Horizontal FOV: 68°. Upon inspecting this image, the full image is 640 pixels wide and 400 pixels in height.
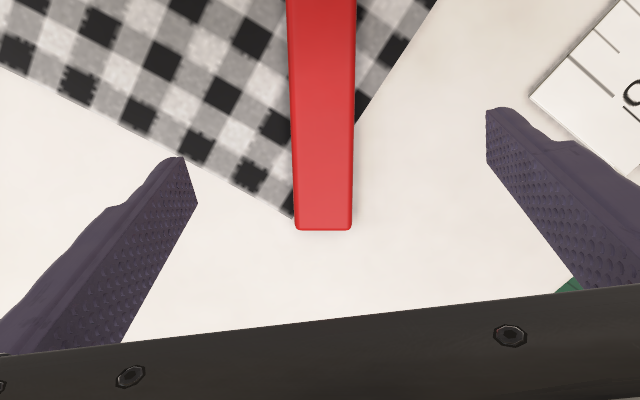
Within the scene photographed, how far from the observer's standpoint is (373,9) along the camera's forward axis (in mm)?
239

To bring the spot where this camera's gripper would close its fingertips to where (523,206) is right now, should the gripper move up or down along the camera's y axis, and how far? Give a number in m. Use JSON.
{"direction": "down", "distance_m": 0.020}

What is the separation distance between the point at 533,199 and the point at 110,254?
0.432 feet

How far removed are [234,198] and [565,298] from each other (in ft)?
0.77

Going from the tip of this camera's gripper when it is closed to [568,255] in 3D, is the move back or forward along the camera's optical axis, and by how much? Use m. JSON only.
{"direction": "back", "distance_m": 0.075}

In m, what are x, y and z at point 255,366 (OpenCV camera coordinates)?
(-0.010, 0.025, 0.073)

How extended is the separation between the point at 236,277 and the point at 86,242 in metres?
0.17

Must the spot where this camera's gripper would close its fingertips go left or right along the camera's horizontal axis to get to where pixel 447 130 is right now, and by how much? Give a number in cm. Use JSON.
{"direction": "right", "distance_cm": 6.6}

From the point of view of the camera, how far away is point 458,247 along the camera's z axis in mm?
302

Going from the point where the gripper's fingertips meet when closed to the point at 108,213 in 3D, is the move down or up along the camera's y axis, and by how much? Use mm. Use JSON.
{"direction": "down", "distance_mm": 22}

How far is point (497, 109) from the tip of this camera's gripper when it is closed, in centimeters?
7.0

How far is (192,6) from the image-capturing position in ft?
0.79

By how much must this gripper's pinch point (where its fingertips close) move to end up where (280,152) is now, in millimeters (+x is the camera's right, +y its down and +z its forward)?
(-29, -10, 67)

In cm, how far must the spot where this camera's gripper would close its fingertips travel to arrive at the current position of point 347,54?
6.6

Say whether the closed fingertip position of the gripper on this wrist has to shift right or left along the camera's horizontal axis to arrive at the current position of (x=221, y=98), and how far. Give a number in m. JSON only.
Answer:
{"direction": "left", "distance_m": 0.060}

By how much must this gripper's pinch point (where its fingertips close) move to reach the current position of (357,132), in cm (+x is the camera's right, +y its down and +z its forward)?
(1.5, -2.0, 6.2)

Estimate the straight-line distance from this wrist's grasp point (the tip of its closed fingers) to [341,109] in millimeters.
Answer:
56

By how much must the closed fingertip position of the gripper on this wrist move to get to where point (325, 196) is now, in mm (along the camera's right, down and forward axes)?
(-3, 16, 70)

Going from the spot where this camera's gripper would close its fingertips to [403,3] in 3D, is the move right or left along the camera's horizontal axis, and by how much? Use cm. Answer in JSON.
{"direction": "right", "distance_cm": 3.5}

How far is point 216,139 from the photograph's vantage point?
27.2 centimetres
